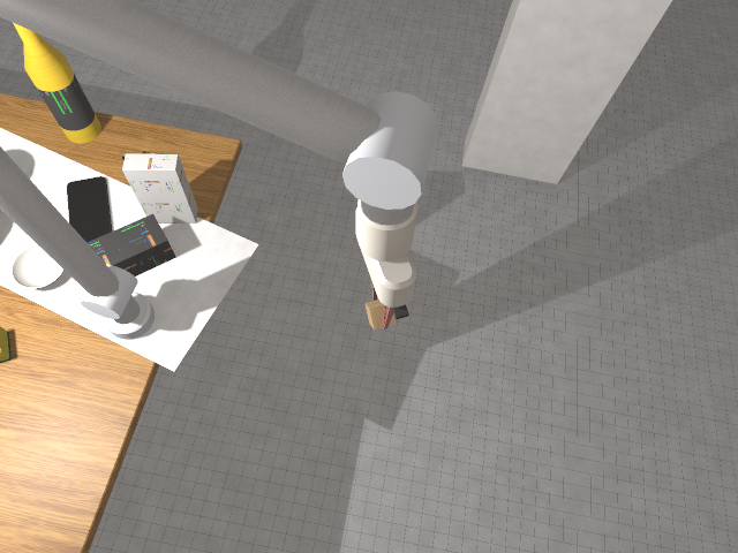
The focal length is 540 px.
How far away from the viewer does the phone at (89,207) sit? 1108 millimeters.
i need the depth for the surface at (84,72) 2222 millimeters.
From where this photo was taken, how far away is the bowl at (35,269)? 1043 millimeters.
